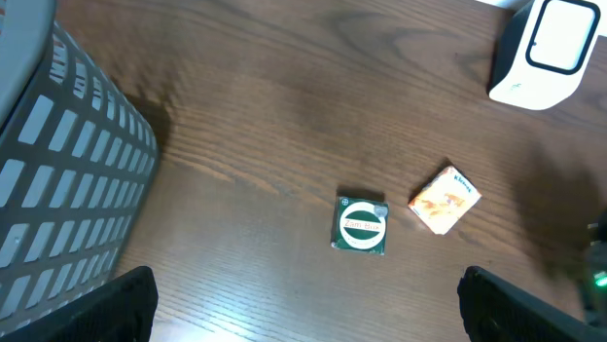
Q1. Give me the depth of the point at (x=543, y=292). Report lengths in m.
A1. About 0.41 m.

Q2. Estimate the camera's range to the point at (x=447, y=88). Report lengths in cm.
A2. Looks like 45 cm.

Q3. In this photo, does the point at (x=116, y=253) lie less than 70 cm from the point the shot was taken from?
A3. yes

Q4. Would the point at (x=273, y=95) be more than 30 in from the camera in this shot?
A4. no

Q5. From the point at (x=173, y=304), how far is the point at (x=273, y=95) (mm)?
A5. It's about 293 mm.

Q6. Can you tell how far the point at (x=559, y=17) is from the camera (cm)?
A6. The depth is 38 cm.

